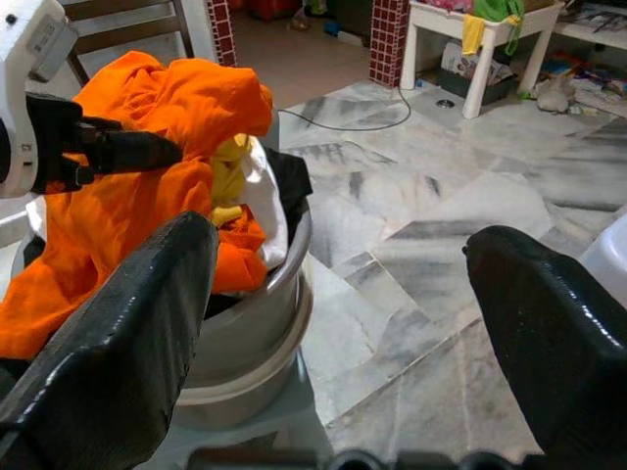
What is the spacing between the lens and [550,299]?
0.226 feet

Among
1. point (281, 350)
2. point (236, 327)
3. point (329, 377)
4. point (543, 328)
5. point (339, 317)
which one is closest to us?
point (543, 328)

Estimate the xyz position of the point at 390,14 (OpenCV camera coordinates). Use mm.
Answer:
(351, -1016, 1780)

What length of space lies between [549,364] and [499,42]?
5.960ft

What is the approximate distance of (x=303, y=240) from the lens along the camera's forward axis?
0.436m

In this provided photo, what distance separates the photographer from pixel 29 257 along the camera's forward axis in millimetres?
433

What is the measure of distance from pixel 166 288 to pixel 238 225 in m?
0.315

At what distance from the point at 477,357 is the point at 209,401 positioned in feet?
2.427

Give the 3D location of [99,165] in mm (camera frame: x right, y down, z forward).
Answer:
(-147, -47, 266)

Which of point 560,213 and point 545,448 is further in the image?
point 560,213

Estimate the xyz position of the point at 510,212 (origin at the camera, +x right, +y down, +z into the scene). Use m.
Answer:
(0.653, -0.071, 1.289)

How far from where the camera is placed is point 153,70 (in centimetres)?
43.3

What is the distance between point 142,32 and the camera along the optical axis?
1136mm

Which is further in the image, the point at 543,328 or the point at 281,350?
the point at 281,350

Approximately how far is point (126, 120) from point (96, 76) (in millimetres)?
117

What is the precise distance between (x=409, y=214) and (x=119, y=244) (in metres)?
1.096

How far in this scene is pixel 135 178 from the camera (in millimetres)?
320

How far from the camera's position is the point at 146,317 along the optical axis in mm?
61

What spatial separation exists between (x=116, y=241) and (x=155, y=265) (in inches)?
11.11

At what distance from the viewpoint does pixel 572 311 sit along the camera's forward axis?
6.4 cm

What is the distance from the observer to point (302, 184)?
471 mm

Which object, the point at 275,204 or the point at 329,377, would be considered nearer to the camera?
the point at 275,204

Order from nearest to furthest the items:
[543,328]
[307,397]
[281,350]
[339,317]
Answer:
[543,328] → [281,350] → [307,397] → [339,317]
